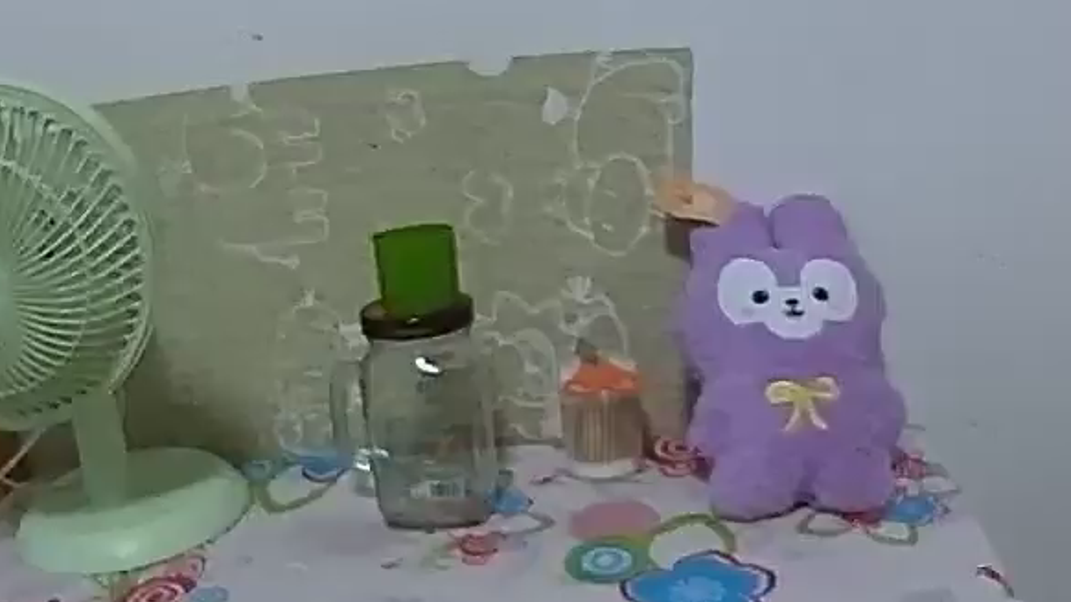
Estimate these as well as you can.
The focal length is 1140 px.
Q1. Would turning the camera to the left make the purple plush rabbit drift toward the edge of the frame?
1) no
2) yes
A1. 2)

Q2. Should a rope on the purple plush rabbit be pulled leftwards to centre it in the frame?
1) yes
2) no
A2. 1)

